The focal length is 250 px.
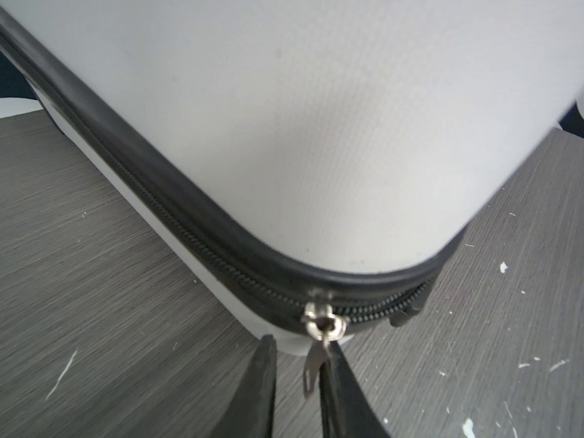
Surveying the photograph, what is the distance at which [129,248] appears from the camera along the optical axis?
202mm

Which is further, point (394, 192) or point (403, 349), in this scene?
point (403, 349)

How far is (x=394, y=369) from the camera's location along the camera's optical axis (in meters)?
0.165

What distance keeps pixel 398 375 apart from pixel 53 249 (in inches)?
10.62

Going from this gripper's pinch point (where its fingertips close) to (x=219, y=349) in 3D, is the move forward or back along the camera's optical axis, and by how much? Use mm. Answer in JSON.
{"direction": "forward", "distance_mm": 67}

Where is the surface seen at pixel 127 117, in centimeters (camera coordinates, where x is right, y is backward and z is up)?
(-6.1, -9.0, 3.5)

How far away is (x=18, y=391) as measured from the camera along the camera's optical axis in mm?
141

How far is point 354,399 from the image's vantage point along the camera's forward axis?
0.064 m

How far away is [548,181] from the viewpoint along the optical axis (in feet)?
1.052

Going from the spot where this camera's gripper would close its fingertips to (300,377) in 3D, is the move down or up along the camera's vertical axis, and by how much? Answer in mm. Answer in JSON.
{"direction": "down", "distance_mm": 45}

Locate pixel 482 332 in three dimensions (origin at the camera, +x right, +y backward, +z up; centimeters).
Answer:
(14.4, -18.6, -8.0)

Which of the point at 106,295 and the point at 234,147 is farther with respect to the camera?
the point at 106,295

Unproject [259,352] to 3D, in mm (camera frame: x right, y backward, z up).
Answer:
(-10, -82, -41)

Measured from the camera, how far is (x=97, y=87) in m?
0.097

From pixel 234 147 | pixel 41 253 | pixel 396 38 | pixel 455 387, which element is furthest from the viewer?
pixel 41 253

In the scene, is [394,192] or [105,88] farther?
[105,88]

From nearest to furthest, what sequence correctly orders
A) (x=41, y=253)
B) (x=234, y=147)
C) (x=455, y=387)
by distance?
(x=234, y=147)
(x=455, y=387)
(x=41, y=253)

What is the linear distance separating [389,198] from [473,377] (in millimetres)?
180

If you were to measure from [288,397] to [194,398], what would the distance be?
0.179 ft

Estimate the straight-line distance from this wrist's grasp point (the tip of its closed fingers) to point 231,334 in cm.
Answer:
8.7

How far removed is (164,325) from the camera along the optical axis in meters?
0.169

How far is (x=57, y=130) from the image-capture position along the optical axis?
0.293 m

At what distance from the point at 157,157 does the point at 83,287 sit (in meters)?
0.156

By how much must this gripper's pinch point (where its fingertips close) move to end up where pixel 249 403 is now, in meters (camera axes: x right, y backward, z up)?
(-0.011, 0.033, 0.004)

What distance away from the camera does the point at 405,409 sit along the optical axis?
0.151 metres

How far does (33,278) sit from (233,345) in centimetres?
15.4
